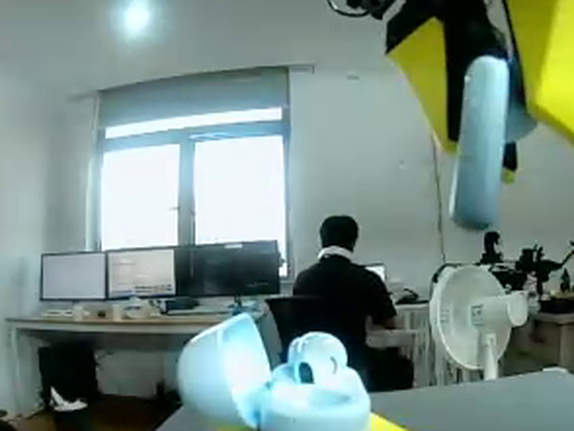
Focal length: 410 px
In the comparison between the point at <118, 318> and the light blue earbud at <479, 141>, the closer to the camera is the light blue earbud at <479, 141>.
Measured from the camera, the closer of the point at <41, 355> and the point at <141, 151> is the point at <41, 355>.
In this image, the depth of the point at <362, 141> is roughly 3.00 metres.
The estimated depth of the point at <40, 332> from the camera is 2.54 metres.
The point at <315, 129> lies at roughly 3.07 metres from the camera.
The segment joining the point at <141, 151> and the light blue earbud at <479, 141> has a length of 3.49 metres.
